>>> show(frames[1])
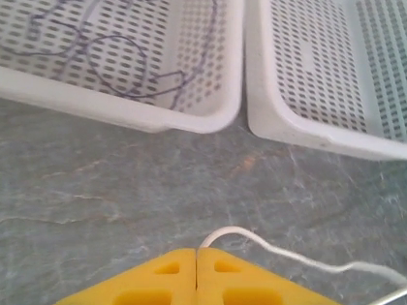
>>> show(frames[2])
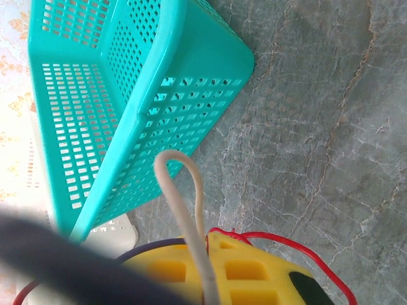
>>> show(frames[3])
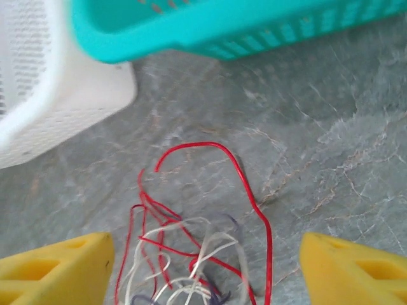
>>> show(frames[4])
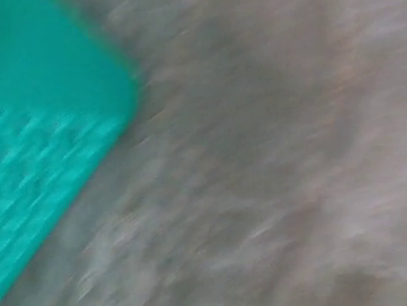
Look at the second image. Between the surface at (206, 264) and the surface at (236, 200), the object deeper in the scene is the surface at (236, 200).
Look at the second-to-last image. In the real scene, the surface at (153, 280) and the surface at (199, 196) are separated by 8.8cm, point to point.
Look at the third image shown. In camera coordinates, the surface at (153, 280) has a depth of 21.7cm.
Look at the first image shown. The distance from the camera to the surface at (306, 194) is 43.9cm.
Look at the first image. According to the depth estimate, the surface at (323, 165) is 46.5cm from the camera.
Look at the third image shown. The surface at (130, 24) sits 13.3cm from the camera.
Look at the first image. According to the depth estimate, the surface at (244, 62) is 42.3cm from the camera.
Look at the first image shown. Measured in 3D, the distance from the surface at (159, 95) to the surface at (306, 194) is 20.0cm.
